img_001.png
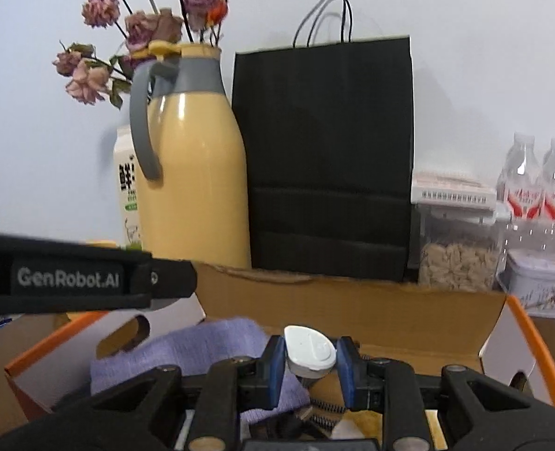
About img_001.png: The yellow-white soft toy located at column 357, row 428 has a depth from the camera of 146 millimetres.
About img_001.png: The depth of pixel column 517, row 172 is 401 millimetres.
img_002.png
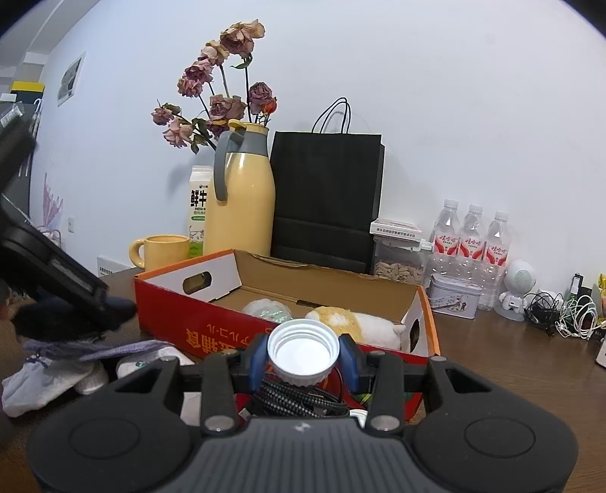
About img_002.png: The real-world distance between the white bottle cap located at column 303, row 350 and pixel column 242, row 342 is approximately 134 millimetres.
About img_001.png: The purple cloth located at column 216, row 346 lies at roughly 245 millimetres from the camera.
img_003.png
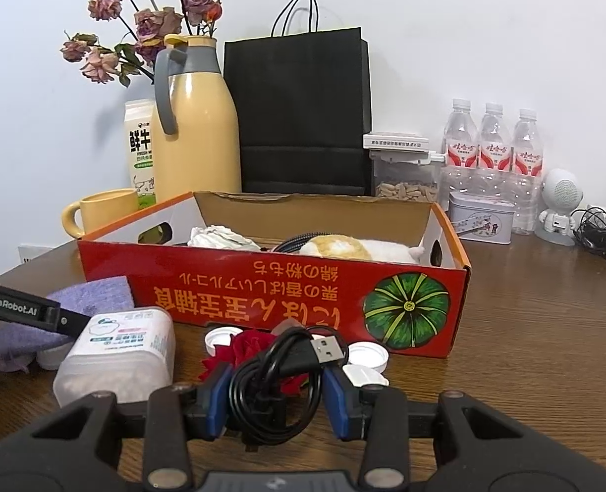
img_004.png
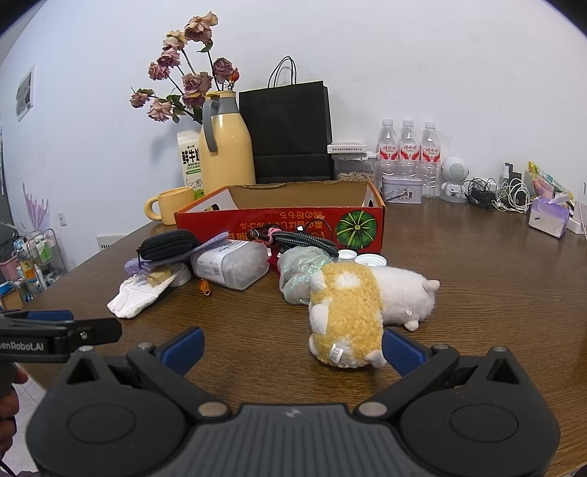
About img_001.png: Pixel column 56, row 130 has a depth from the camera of 825 millimetres.
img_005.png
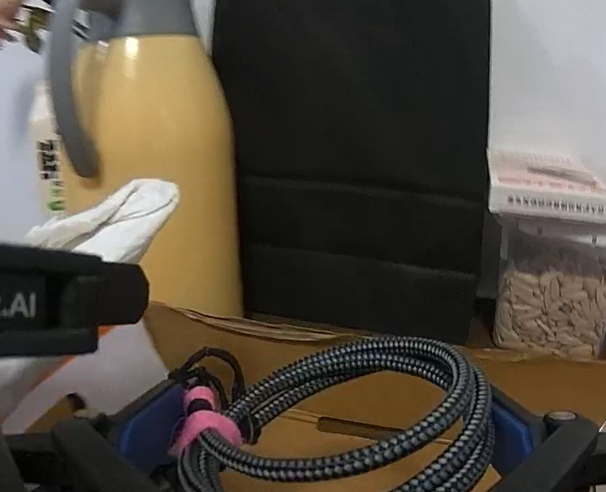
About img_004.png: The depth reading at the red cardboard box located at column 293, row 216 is 382 millimetres.
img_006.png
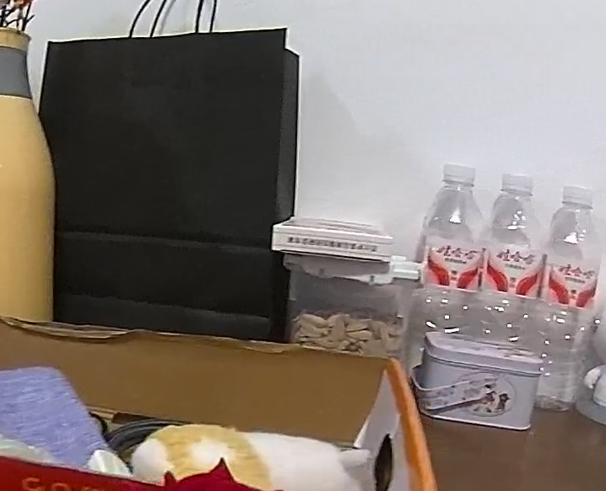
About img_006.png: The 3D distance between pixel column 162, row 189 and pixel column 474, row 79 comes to 347 millimetres.
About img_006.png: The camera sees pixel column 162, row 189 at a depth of 574 millimetres.
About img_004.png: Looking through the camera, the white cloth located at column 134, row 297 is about 297 millimetres away.
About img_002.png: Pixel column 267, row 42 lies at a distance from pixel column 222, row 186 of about 571 millimetres.
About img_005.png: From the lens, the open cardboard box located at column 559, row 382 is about 250 millimetres away.
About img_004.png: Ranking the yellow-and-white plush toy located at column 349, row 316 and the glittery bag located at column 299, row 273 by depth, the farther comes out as the glittery bag.
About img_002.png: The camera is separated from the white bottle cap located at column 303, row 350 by 129 millimetres.
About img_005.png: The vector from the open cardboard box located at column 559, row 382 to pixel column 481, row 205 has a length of 162 millimetres.
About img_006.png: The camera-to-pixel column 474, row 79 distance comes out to 646 millimetres.
